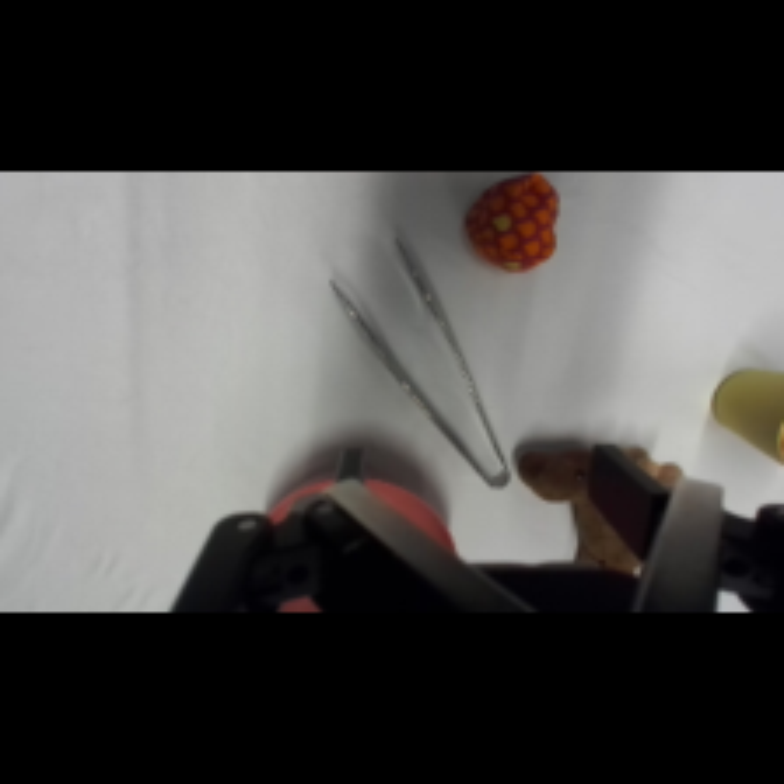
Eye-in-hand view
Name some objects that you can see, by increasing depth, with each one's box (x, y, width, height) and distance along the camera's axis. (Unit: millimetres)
red orange textured ball: [466, 175, 94, 98], 296 mm
metal tongs: [332, 238, 179, 252], 349 mm
yellow cylinder: [714, 371, 70, 91], 350 mm
brown plush toy: [518, 448, 164, 126], 352 mm

